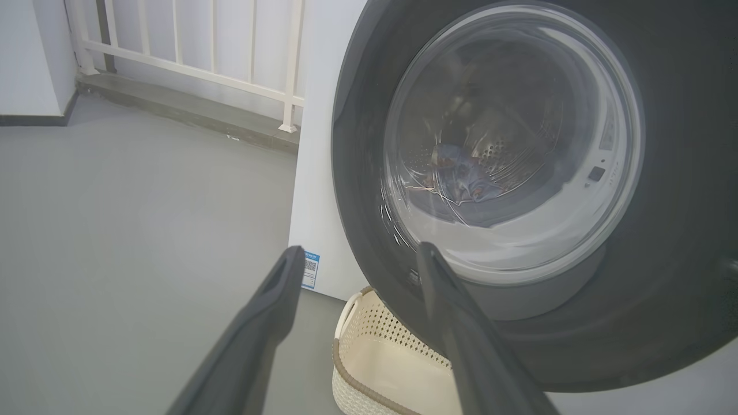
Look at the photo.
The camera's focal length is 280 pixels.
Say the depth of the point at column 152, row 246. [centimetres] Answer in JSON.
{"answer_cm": 69.1}
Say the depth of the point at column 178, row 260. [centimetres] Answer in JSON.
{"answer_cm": 67.3}
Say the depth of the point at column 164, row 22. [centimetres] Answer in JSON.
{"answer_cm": 110.0}
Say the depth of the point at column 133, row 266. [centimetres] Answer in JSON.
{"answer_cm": 63.1}
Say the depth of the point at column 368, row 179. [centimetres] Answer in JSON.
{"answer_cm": 47.1}
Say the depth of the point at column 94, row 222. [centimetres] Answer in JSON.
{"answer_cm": 71.4}
